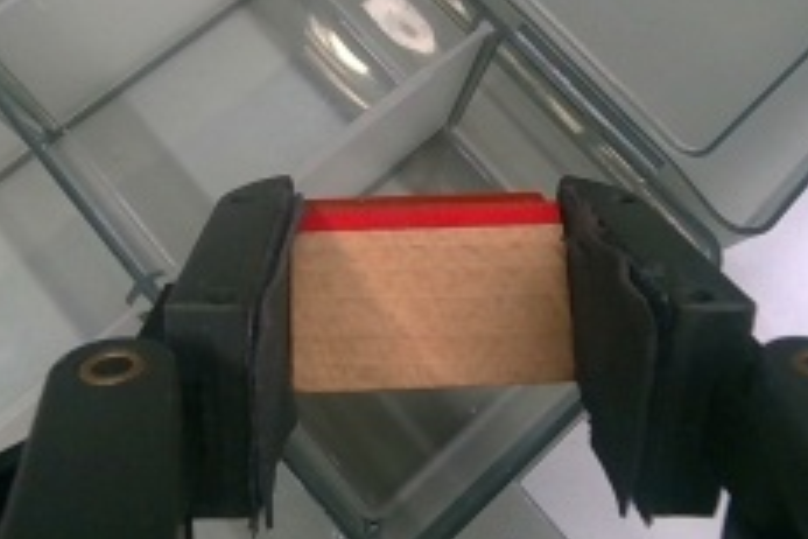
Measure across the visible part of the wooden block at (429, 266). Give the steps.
True size ~ 2.1 cm
Edge pixels: (427, 201), (433, 386)
Size in pixels = sqrt((433 - 427)**2 + (386 - 201)**2) = 185 px
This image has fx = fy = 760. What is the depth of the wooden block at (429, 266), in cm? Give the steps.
Depth = focal length * true size / size in pixels = 760 * 2.1 / 185 = 8.6 cm
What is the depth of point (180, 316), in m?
0.062
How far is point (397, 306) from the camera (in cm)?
8.5
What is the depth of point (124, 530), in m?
0.040
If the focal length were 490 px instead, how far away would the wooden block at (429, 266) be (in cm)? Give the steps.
Depth = focal length * true size / size in pixels = 490 * 2.1 / 185 = 5.6 cm
